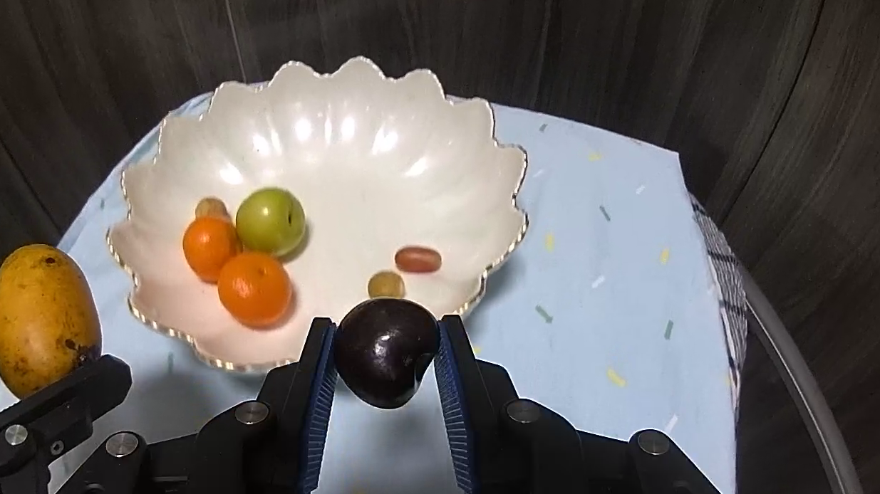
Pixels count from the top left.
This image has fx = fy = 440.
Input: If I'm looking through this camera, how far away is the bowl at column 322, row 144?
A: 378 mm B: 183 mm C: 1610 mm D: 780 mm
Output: A: 378 mm
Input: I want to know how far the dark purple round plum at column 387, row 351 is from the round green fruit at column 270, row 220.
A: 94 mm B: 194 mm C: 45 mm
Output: B: 194 mm
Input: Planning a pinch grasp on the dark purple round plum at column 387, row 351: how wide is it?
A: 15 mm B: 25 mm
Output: B: 25 mm
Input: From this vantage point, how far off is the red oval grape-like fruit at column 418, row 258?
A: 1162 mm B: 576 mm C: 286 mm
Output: C: 286 mm
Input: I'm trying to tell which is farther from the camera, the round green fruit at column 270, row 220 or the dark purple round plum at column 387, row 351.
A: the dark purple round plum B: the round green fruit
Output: B: the round green fruit
